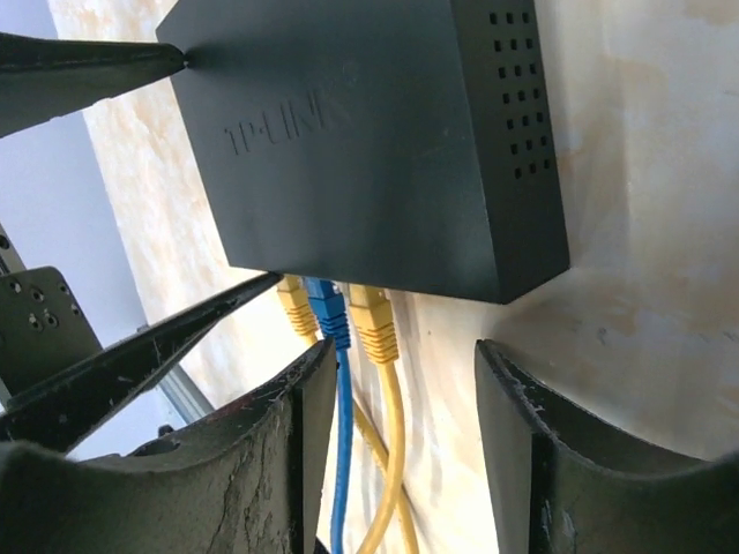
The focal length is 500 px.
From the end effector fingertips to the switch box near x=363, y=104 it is 2.8 inches.
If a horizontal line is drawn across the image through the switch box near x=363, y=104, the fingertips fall below it.
